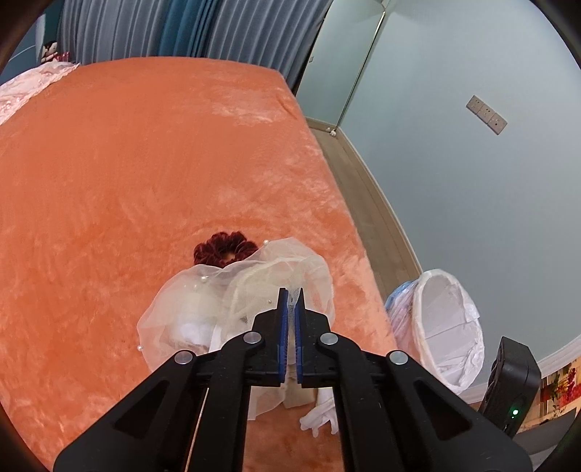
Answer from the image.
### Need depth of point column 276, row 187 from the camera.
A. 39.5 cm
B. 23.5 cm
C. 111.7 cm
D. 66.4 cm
A.

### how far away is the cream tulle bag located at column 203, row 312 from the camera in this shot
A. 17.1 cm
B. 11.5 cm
A.

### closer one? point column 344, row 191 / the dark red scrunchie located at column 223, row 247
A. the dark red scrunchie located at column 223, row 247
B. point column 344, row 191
A.

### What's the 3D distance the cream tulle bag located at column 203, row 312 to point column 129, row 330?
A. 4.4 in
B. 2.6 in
A.

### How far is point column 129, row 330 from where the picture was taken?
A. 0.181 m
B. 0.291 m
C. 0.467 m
A.

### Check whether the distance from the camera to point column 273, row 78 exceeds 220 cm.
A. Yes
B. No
B.

